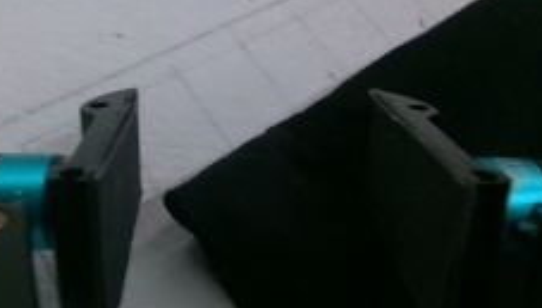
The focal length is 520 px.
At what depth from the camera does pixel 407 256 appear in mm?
88

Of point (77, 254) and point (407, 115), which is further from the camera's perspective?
point (407, 115)

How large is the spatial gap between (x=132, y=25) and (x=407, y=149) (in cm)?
7.5

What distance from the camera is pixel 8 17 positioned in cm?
11.5

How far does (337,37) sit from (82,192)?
0.10 m

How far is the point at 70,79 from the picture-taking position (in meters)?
0.11

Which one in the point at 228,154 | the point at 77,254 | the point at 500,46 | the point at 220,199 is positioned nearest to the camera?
the point at 77,254

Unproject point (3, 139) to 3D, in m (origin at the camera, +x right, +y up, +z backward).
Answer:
(-0.056, 0.003, -0.102)

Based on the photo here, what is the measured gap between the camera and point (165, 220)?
0.10 metres

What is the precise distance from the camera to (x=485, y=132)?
0.410 ft

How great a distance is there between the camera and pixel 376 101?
100 millimetres

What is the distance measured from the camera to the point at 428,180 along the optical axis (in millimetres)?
82

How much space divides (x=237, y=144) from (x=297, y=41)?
0.04 meters

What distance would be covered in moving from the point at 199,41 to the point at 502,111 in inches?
2.95

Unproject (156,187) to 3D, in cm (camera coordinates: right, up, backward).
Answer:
(-2.4, -0.7, -10.9)

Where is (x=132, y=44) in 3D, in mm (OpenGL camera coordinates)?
(-34, 27, -122)

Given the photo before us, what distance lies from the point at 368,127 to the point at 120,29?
0.07 m

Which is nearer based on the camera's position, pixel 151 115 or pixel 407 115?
pixel 407 115

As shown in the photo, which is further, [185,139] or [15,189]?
[185,139]

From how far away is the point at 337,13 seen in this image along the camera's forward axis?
14.7 centimetres

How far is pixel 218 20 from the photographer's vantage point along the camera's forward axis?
134 mm

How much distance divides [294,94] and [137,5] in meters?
0.05

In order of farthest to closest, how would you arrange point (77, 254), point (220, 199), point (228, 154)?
point (228, 154)
point (220, 199)
point (77, 254)
